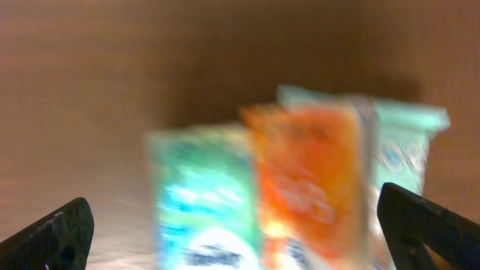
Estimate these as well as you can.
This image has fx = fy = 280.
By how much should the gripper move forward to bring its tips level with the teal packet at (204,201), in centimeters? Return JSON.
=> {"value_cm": 4}
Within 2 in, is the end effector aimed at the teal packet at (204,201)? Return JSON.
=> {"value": true}
